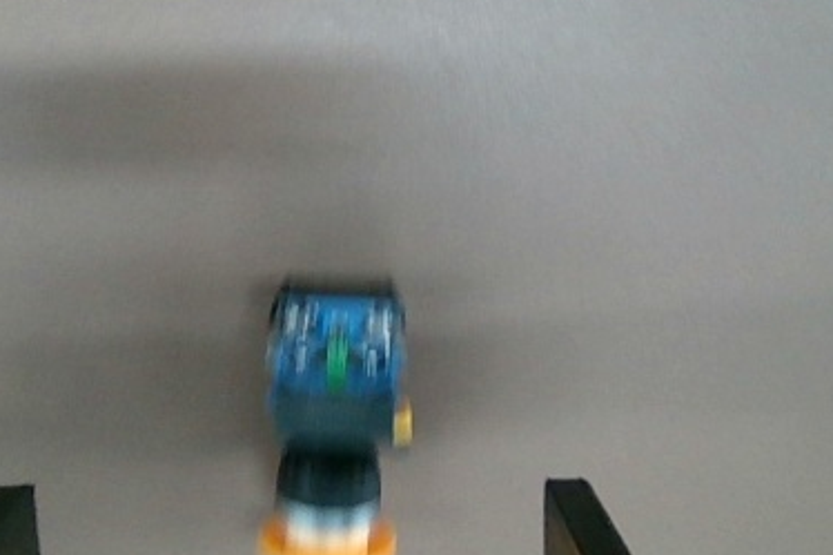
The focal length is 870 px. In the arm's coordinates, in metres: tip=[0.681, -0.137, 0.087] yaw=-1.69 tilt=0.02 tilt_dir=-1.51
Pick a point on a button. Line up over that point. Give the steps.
Button: pixel (328, 451)
Going straight down, the gripper lands at: (300, 386)
Gap right in the picture ≈ 0.006 m
Gap up in the picture ≈ -0.020 m
Picture right, in the arm's axes = (cos(yaw), sin(yaw)) = (cos(-1.69), sin(-1.69)) = (-0.119, -0.993)
Picture up, in the arm's axes = (-sin(yaw), cos(yaw)) = (0.993, -0.119)
Move = gap right × picture right + gap up × picture up = 0.006 × (-0.119, -0.993) + (-0.020) × (0.993, -0.119) = (-0.021, -0.004) m
Goal = tip + move = (0.681, -0.137) + (-0.021, -0.004) = (0.660, -0.141) m
Distance to move = √((-0.021)² + (-0.004)²) = 0.021 m
Already lined up (within 0.02 m)? 0.021 ≥ 0.02, so no
